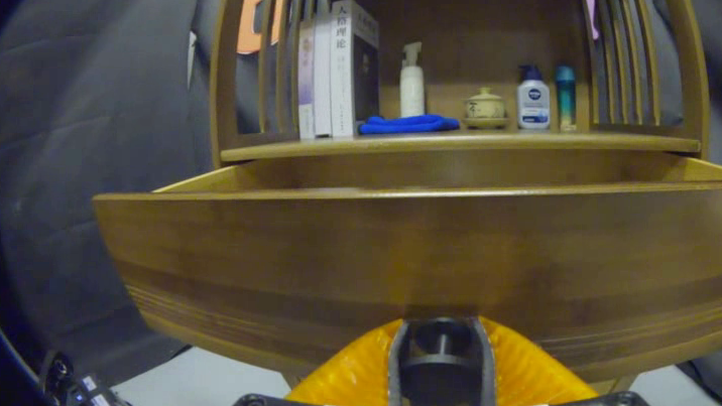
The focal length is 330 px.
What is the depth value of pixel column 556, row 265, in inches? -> ~4.5 inches
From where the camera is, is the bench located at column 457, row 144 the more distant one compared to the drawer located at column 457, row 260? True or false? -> True
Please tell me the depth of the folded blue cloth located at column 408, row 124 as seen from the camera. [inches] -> ~19.1 inches
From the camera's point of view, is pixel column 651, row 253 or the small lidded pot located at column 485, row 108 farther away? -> The small lidded pot located at column 485, row 108
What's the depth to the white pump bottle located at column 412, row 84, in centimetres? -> ~55.4 centimetres
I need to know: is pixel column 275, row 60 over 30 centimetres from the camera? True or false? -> True
